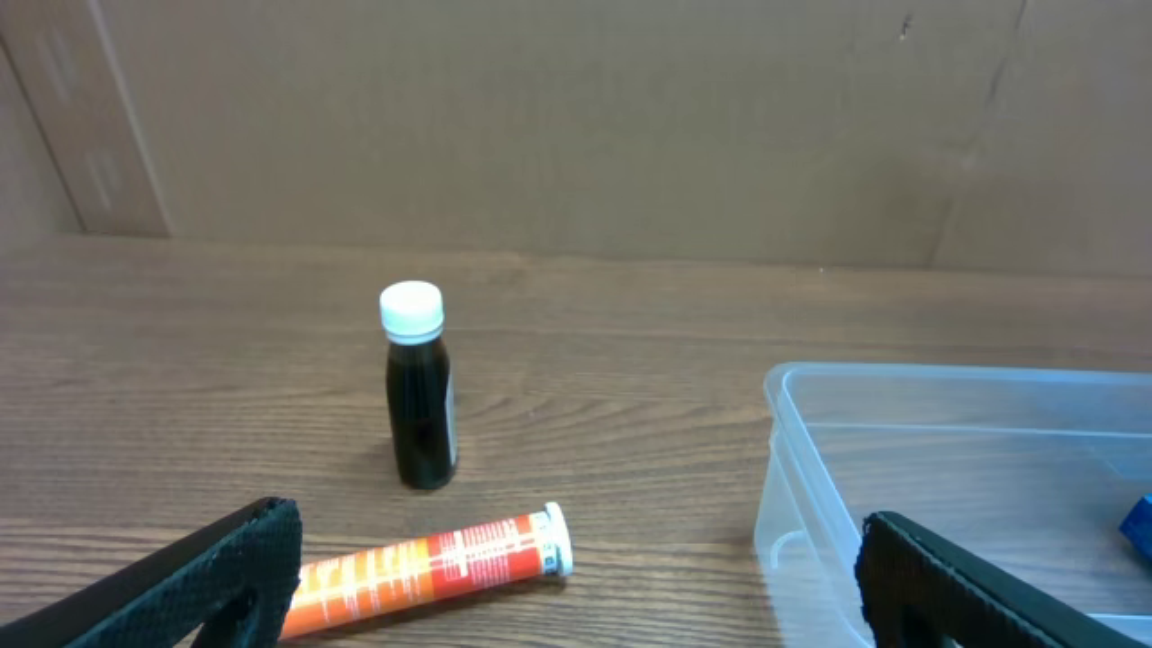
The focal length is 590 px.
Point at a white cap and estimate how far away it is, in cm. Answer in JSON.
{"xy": [413, 312], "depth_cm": 28.0}
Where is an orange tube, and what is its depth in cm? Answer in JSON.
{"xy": [432, 562], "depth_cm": 25.4}
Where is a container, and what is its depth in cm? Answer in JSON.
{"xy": [803, 470], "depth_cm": 21.1}
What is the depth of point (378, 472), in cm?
33.5
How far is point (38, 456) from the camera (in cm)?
33.4
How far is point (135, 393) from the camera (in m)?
0.39
